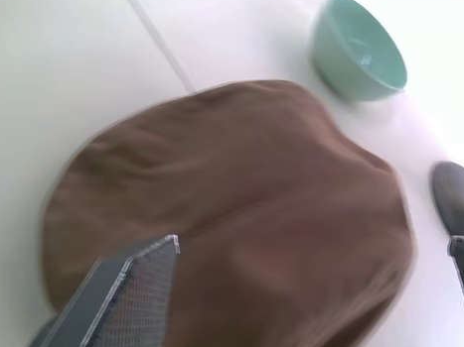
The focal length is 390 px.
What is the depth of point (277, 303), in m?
0.203
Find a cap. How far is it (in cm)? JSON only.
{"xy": [240, 224], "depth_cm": 21.1}
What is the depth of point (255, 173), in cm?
22.8
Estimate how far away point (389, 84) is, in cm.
48.2
